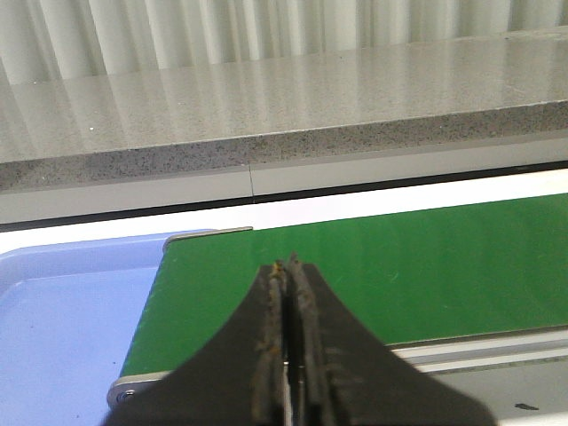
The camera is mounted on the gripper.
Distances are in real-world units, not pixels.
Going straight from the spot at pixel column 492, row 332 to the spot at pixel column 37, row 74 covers 1.122 m.
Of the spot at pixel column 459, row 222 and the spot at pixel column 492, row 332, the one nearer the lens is the spot at pixel column 492, row 332.
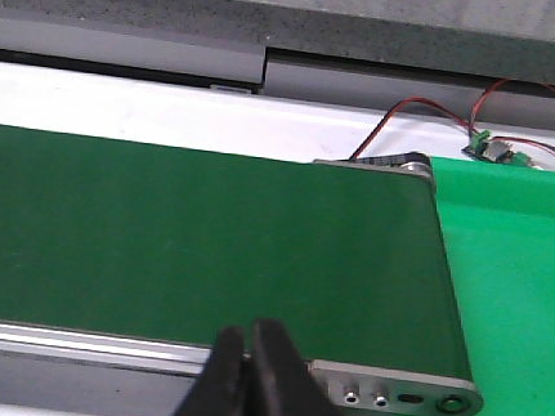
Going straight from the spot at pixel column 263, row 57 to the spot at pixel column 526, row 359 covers 0.326 m.
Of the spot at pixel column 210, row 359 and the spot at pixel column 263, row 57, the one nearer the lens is the spot at pixel column 210, row 359.
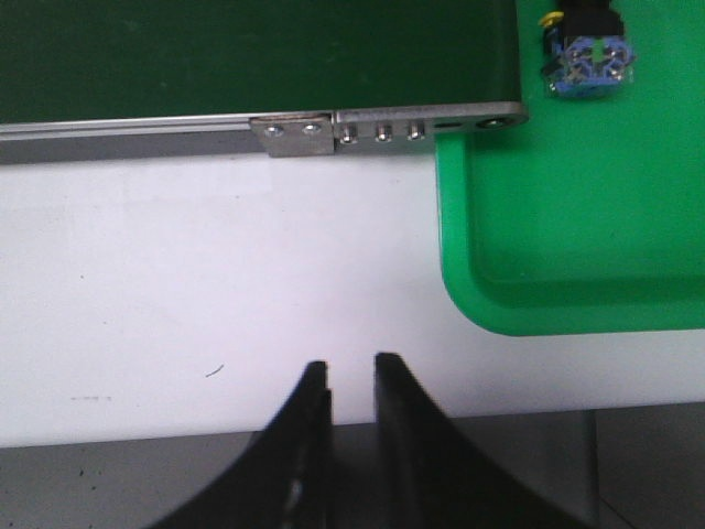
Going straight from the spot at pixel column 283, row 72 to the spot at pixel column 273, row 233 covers 0.091 m.
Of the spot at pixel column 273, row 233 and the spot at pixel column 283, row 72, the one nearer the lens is the spot at pixel column 283, row 72.
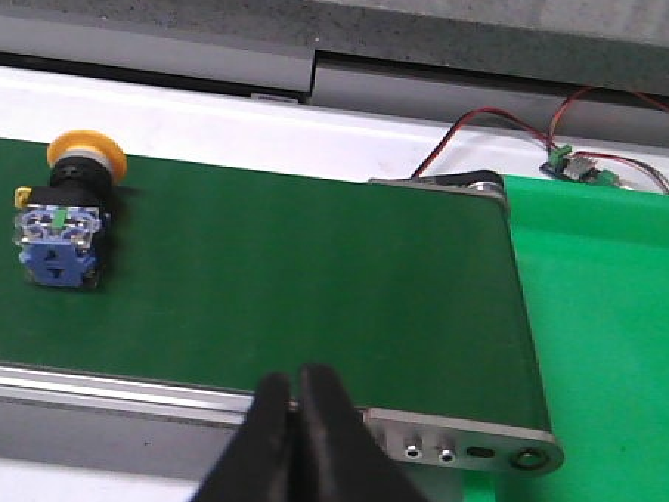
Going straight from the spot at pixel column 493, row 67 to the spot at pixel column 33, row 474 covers 0.406 m.
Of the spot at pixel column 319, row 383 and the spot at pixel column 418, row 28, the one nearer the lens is the spot at pixel column 319, row 383.
